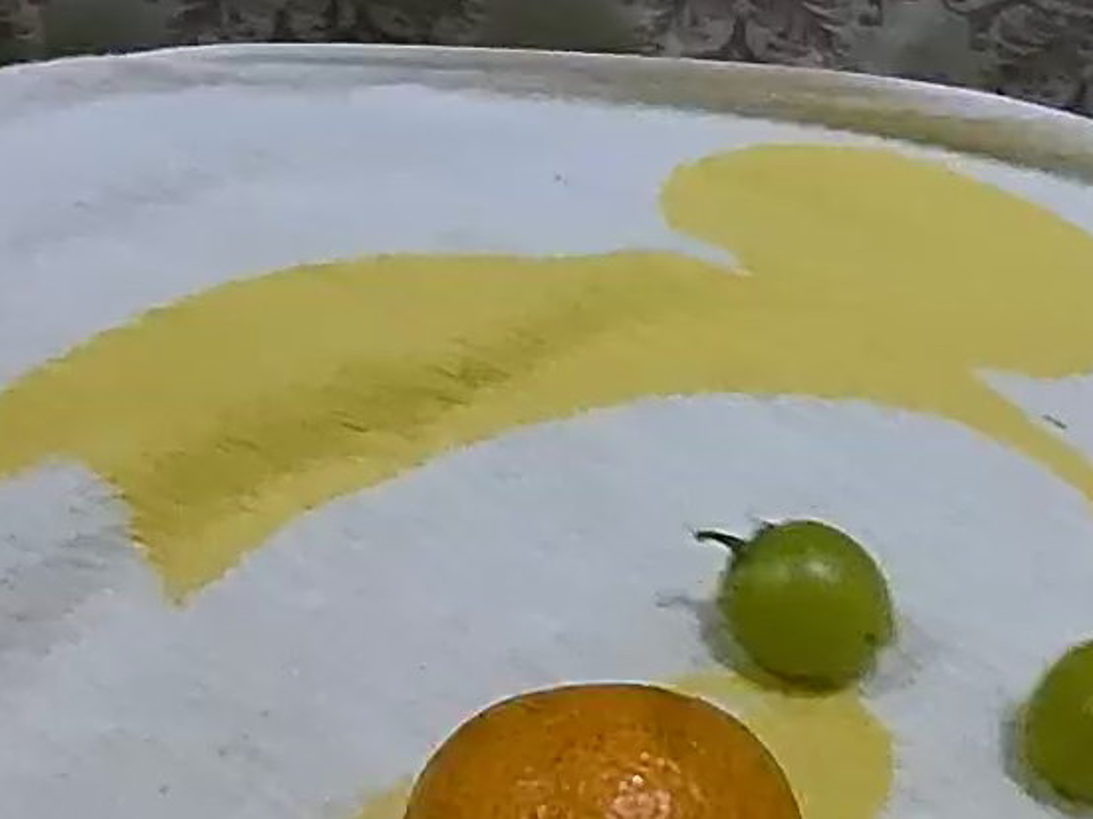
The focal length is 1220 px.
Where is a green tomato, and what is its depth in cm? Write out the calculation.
Location: (810, 605)
Edge pixels: (723, 615), (888, 594)
Span in pixels = √((888 − 723)² + (615 − 594)²) = 166 px
True span ≈ 3.0 cm
Distance = focal length × true span ÷ span in pixels = 1220 × 3.0 ÷ 166 = 22.0 cm
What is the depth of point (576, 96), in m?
0.40
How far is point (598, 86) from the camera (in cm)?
40.1
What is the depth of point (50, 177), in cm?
31.5
